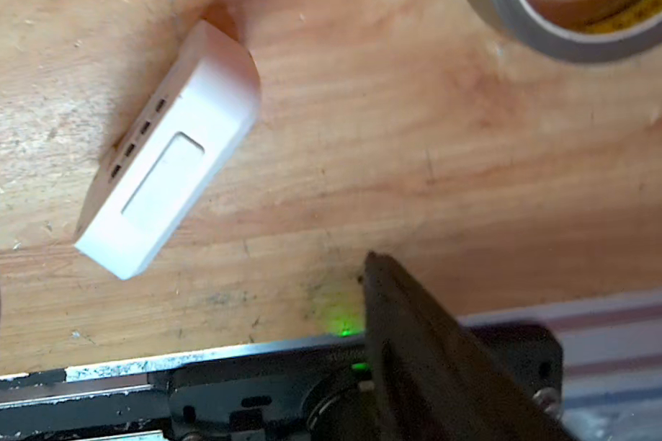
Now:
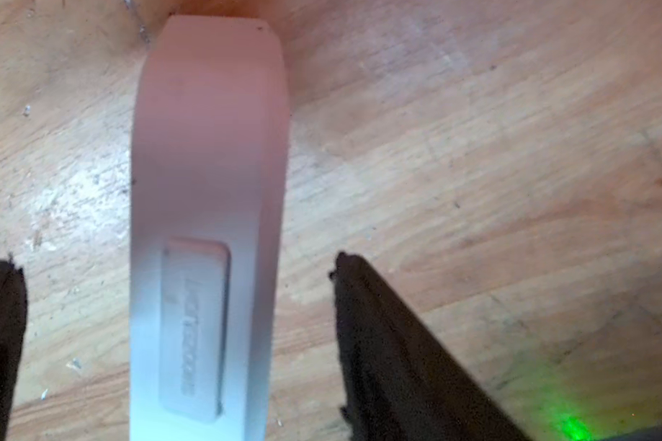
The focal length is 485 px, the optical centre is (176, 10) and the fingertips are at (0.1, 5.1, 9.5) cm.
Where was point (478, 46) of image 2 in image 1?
[359, 81]
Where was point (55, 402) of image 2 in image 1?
[23, 253]
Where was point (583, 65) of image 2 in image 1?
[408, 108]
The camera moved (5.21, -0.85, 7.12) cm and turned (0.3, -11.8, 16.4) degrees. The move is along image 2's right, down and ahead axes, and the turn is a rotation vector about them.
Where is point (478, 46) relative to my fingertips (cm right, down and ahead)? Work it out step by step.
In image 1: (359, 81)
Lens distortion: small, but non-square pixels can throw off triangulation
Depth by eye ~ 12.7 cm
Right of the camera = (x - centre x) * depth / focal length = (478 - 176) * 12.7 / 485 = 7.9 cm
Down from the camera = (y - centre y) * depth / focal length = (46 - 10) * 12.7 / 485 = 0.9 cm
Offset = (right, down, depth) - fingertips = (7.9, 0.9, 12.7) - (0.1, 5.1, 9.5) = (7.8, -4.2, 3.2) cm
Between the fingers? no
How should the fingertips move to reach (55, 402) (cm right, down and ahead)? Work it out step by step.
In image 1: (23, 253)
Lens distortion: small
Corrected for the turn = (23, 253) rotated by (-0.3, 11.8, -16.4) degrees = (198, 268)
Parallax in x = 198 - 55 = 143 px
Pixels from centre = 198 - 176 = 22 px
Depth = (focal length * move right - pixels from centre * move ahead) / parallax = (485 * 5.21 - 22 * 7.12) / 143 = (2526.85 - 156.64) / 143 = 2370.21 / 143 = 16.6 cm
Right of the camera ~ -4.1 cm
Down from the camera ~ 12.6 cm
Offset = (right, down, depth) - fingertips = (-4.1, 12.6, 16.6) - (0.1, 5.1, 9.5) = (-4.2, 7.5, 7.1) cm
Between the fingers? no
